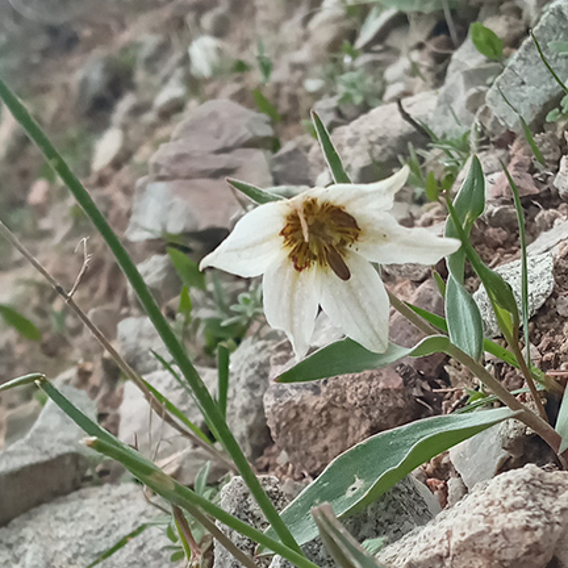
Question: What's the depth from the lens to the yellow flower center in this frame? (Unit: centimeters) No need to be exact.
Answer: 21

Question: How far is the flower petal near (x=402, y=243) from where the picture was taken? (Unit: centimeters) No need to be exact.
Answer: 21

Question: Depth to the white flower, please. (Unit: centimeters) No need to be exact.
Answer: 22

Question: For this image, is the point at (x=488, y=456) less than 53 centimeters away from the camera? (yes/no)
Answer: Yes

